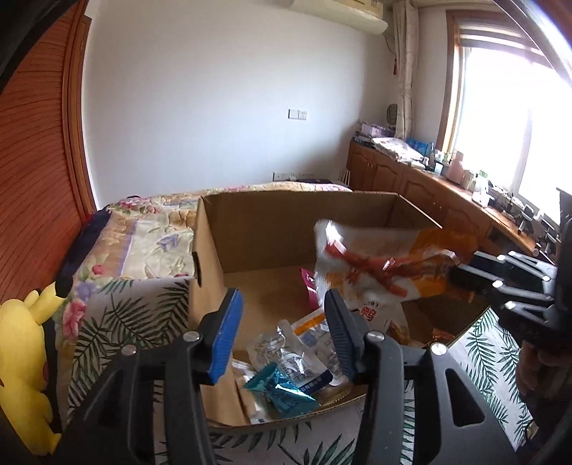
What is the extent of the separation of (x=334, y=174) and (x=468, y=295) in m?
2.070

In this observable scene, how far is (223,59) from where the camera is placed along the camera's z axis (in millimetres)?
1197

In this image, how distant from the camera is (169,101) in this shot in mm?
1251

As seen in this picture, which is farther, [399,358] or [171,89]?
[171,89]

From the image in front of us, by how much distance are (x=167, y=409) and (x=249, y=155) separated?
1865mm

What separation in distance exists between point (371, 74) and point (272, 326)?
2.233 meters

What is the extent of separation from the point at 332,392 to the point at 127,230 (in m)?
0.865

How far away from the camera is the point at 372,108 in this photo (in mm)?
1731

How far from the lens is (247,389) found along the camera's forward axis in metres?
0.160

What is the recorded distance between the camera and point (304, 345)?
20.3cm

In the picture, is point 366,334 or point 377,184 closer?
point 366,334

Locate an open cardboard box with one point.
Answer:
(204,246)

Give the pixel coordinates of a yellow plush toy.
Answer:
(25, 357)

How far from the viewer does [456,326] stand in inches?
8.23

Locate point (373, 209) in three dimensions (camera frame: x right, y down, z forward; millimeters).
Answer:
(138, -44, 319)

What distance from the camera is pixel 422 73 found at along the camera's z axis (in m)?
1.199

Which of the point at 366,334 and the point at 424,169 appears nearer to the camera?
the point at 366,334

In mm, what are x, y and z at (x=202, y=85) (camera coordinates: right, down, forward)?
(-605, -1133, 1274)

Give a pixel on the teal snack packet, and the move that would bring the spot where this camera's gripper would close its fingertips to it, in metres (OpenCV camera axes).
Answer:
(281,390), offset (-0.002, 0.098, 0.028)

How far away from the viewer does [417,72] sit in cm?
124.4

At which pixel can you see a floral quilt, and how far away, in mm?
[143, 243], 678 mm
